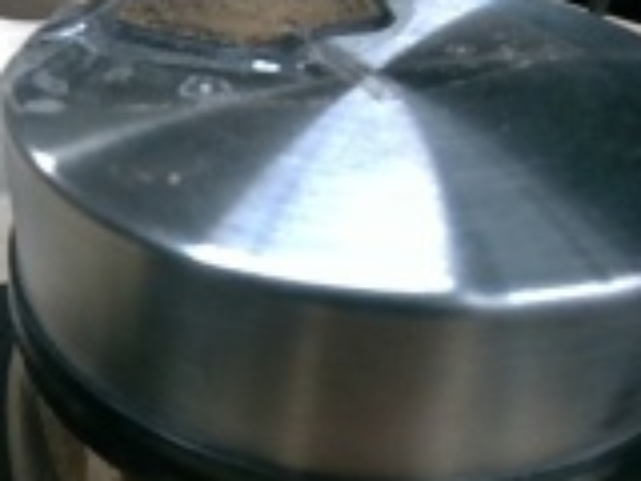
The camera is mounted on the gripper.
**Question:** Report the point-to-point distance between point [50, 90] and point [22, 406].
A: 0.3 centimeters B: 1.4 centimeters C: 3.0 centimeters D: 0.7 centimeters
**Answer:** C

**Question:** What's the range from the camera to point [218, 242]?
A: 11.3 centimeters B: 6.0 centimeters C: 1.7 centimeters D: 3.2 centimeters
**Answer:** B

**Question:** distance camera point [50, 90]
A: 14.6 centimeters B: 7.6 centimeters
**Answer:** B

**Question:** Let me know the depth of point [74, 190].
A: 9.1 centimeters B: 4.5 centimeters C: 6.4 centimeters D: 13.0 centimeters
**Answer:** C

